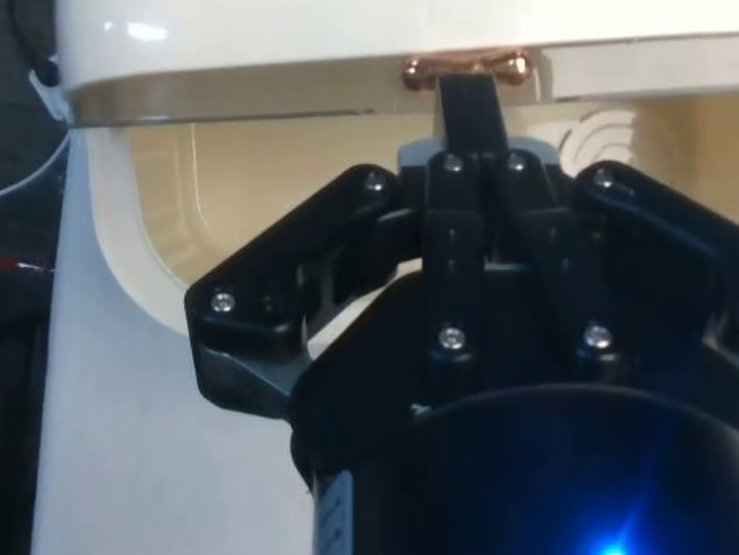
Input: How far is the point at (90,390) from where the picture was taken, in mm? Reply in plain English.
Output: Relative to the camera, the point at (90,390) sits at a depth of 630 mm.
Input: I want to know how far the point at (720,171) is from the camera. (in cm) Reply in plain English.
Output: The estimated depth of the point at (720,171) from the camera is 52.4 cm.
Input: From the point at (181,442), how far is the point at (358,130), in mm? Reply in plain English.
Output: From the point at (181,442) to the point at (358,130) it is 235 mm.
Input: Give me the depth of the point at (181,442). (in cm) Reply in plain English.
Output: The distance between the lens and the point at (181,442) is 62.9 cm.
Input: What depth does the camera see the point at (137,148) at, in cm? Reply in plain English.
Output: The point at (137,148) lies at roughly 48.7 cm from the camera.
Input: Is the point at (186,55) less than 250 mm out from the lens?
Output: no
